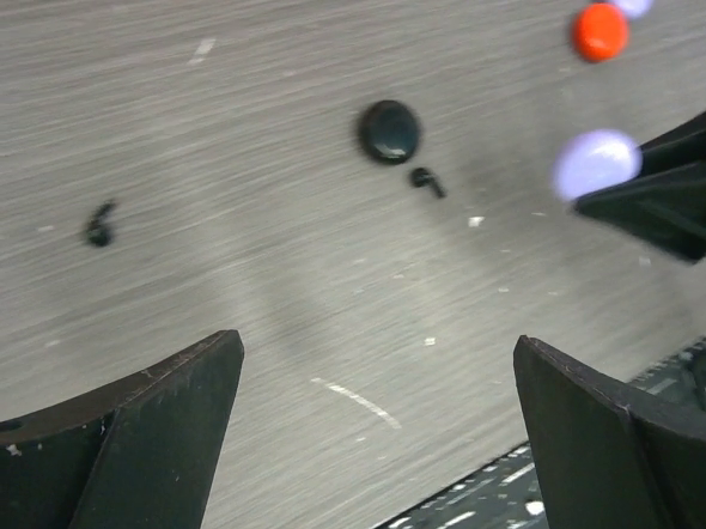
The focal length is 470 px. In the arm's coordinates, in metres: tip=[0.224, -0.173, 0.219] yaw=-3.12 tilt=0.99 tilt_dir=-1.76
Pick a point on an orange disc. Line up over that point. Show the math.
Orange disc: pixel (602, 32)
Spot straight below the gripper: (291, 332)
Gap right in the picture ≈ 0.261 m
Gap up in the picture ≈ 0.266 m
Picture right, in the arm's axes = (cos(yaw), sin(yaw)) = (cos(-3.12), sin(-3.12)) = (-1.000, -0.022)
Picture up, in the arm's axes = (-sin(yaw), cos(yaw)) = (0.022, -1.000)
Move = gap right · picture right + gap up · picture up = 0.261 · (-1.000, -0.022) + 0.266 · (0.022, -1.000) = (-0.255, -0.272) m
New position = tip + move = (0.224, -0.173) + (-0.255, -0.272) = (-0.031, -0.445) m
Length of the move = √((-0.255)² + (-0.272)²) = 0.373 m
Lined up before moving (within 0.02 m)? 0.373 ≥ 0.02, so no
